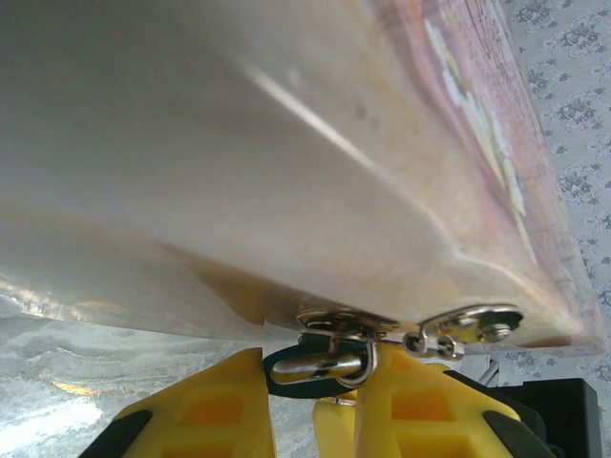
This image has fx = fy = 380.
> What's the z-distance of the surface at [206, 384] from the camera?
7.2 cm
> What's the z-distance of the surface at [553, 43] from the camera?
59.0 cm
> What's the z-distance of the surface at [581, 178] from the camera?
56.3 cm
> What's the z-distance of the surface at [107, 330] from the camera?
14.2 cm
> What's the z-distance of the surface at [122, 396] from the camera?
14.7 cm
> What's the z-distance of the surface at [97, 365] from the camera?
14.0 cm
